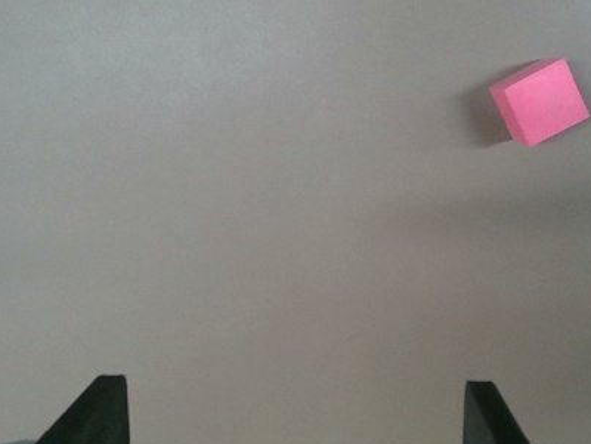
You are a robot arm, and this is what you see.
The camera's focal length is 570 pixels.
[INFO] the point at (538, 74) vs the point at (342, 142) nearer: the point at (538, 74)
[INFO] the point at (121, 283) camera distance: 656 millimetres
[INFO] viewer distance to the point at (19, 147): 627 millimetres
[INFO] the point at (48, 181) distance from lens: 634 millimetres
